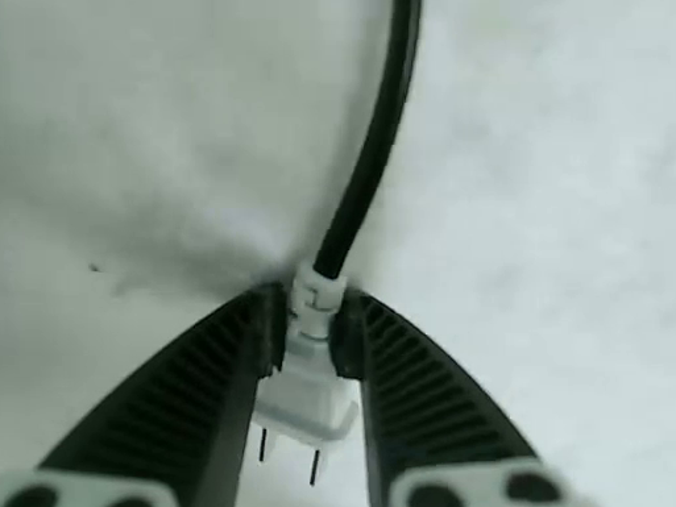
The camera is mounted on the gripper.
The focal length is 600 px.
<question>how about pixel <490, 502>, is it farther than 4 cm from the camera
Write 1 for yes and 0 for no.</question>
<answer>1</answer>
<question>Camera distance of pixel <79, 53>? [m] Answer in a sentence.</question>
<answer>The distance between the lens and pixel <79, 53> is 0.097 m.</answer>
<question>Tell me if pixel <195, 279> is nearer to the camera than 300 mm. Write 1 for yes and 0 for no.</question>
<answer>1</answer>
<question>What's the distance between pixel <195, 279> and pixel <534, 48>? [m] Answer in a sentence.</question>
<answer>The segment joining pixel <195, 279> and pixel <534, 48> has a length of 0.083 m.</answer>
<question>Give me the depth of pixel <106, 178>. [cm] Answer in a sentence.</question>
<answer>From the lens, pixel <106, 178> is about 11.4 cm away.</answer>
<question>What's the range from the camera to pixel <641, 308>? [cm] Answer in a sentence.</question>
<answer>In camera coordinates, pixel <641, 308> has a depth of 13.4 cm.</answer>
